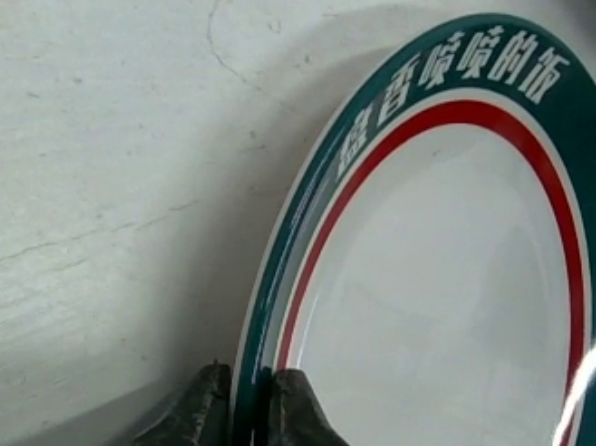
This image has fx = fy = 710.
the spot at pixel column 576, row 82 depth estimate ... 22 centimetres.
measured depth of the spot at pixel column 314, row 26 ... 17 centimetres.
lens-to-spot at pixel column 245, row 368 distance ... 13 centimetres.
the spot at pixel column 408, row 15–the spot at pixel column 576, row 82 distance ... 6 centimetres.
the spot at pixel column 341, row 296 range from camera ... 17 centimetres.
